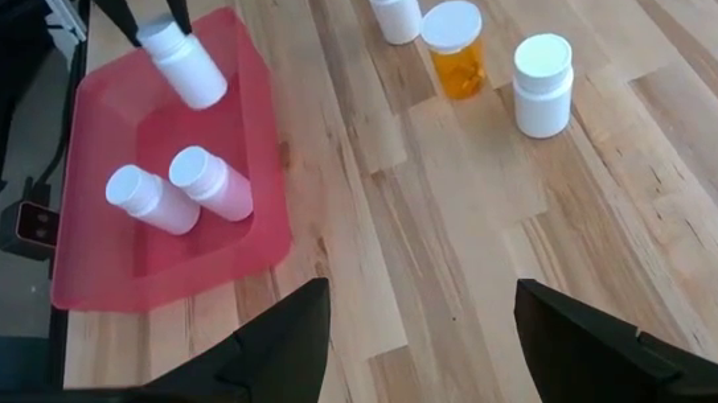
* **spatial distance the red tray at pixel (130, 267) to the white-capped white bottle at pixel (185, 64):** 20.0 cm
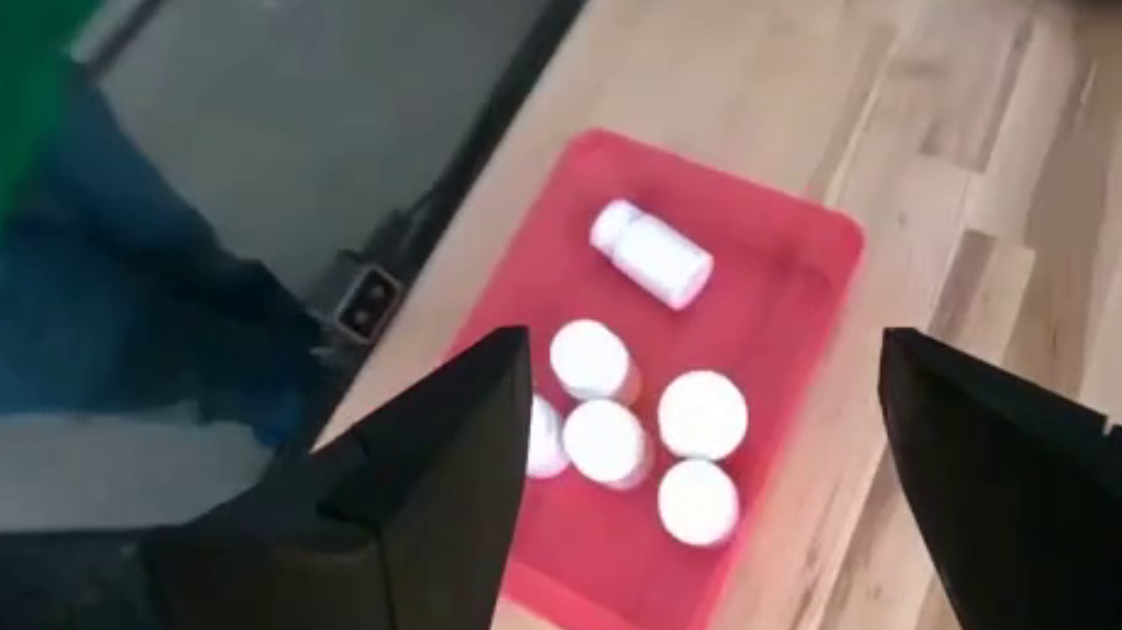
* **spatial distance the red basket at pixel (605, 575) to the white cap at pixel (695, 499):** 9.7 cm
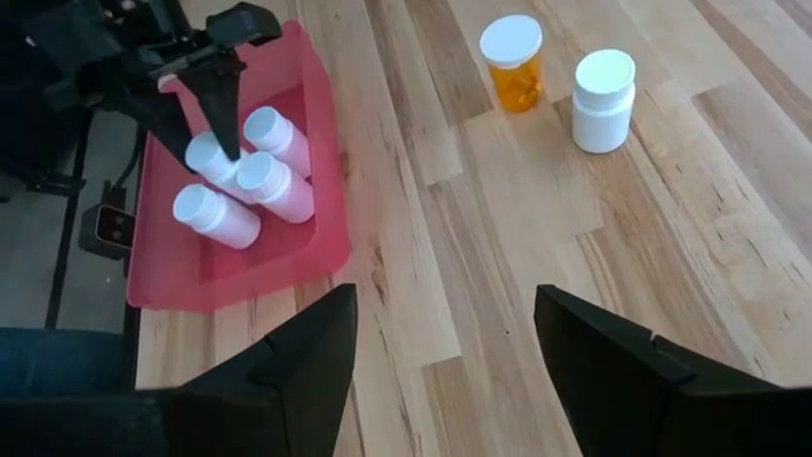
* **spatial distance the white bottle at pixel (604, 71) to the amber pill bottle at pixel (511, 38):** 7.6 cm
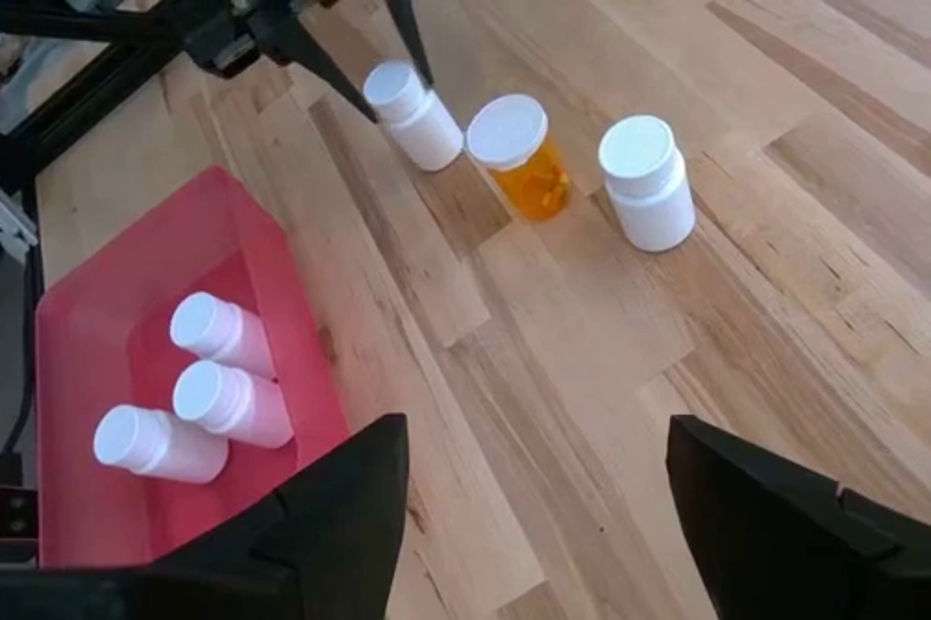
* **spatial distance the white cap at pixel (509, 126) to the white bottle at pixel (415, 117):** 8.5 cm
